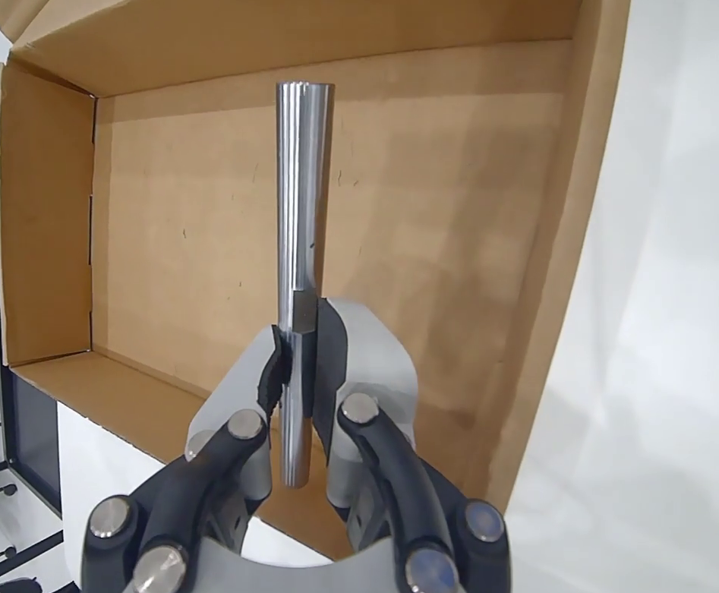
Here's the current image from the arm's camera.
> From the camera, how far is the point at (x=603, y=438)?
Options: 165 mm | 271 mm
165 mm
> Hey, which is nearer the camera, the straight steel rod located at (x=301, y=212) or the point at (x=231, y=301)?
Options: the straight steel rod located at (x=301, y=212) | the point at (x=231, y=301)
the straight steel rod located at (x=301, y=212)
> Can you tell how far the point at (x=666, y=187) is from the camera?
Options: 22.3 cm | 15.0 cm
15.0 cm
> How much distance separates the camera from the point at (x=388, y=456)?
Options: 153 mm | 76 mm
76 mm
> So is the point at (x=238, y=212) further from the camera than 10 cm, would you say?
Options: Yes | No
Yes
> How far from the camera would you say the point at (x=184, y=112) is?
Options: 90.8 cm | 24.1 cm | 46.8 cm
24.1 cm
